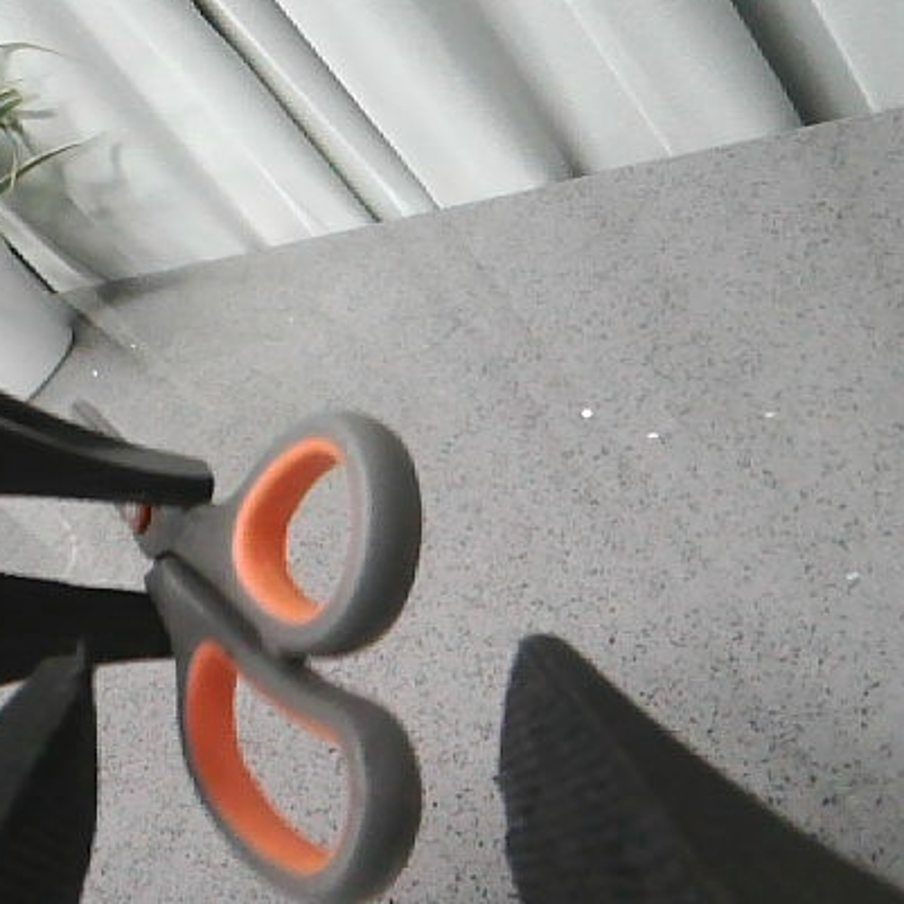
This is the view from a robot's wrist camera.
- What is the distance that the fingertips are from the scissors at column 305, row 657?
- 65 millimeters
